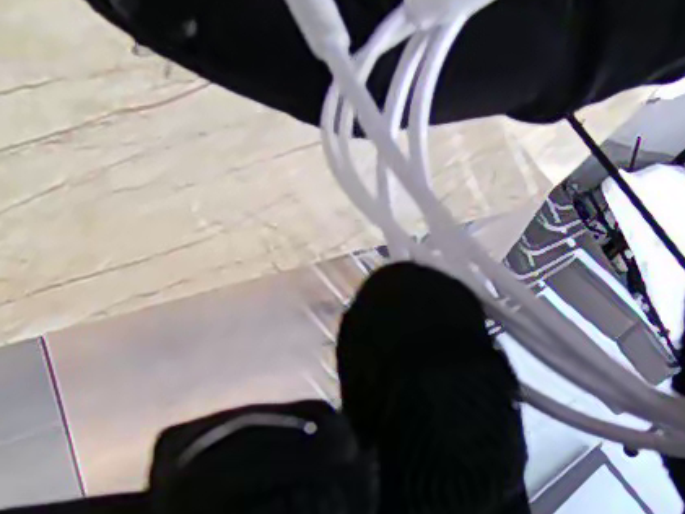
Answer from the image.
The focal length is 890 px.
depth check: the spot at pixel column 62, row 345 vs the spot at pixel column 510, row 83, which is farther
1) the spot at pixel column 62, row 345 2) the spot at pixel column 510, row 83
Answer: 1
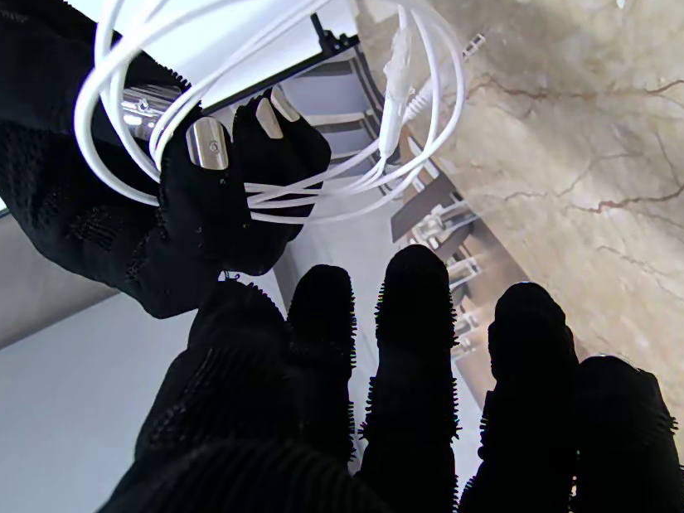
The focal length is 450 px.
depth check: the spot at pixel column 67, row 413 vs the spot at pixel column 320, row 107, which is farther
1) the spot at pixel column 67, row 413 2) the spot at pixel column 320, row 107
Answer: 2
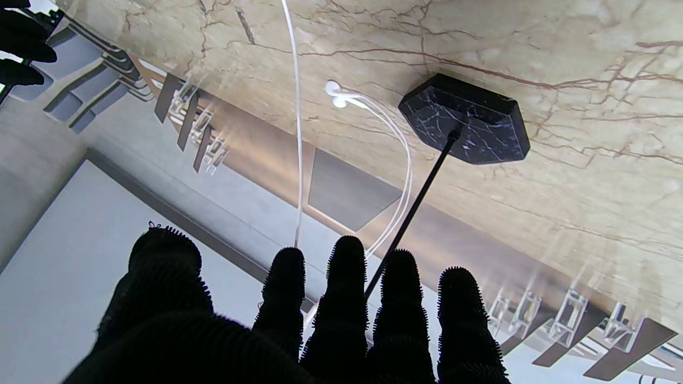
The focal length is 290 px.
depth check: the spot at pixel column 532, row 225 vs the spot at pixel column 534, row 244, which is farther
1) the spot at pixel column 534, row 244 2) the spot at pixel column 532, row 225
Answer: 1
